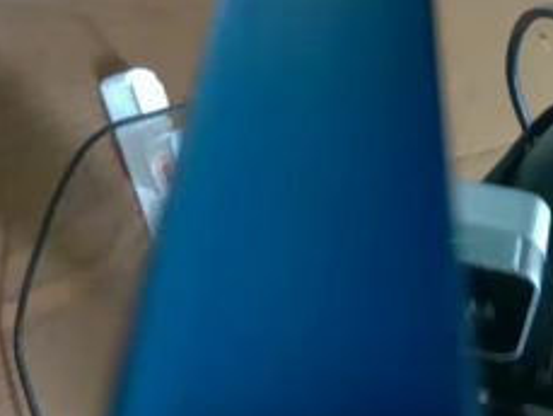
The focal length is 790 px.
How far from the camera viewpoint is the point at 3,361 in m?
0.472

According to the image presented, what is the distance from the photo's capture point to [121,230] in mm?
622

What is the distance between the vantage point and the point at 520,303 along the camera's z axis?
0.599ft

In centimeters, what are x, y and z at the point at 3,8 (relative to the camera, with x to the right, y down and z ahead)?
(-18.4, -13.7, 55.6)

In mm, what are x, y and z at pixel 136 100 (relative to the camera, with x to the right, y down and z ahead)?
(-110, -87, 645)

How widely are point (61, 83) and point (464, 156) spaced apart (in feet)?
1.781

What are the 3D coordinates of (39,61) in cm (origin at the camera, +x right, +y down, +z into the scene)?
(-16.6, -10.5, 58.0)

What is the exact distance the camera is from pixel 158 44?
76.9 cm

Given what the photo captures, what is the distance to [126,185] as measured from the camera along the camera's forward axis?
2.124ft

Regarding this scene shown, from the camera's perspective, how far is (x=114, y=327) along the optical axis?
0.584 m

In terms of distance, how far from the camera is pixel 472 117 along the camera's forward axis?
95.9cm

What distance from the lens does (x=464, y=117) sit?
96.2cm

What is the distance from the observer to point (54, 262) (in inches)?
21.18
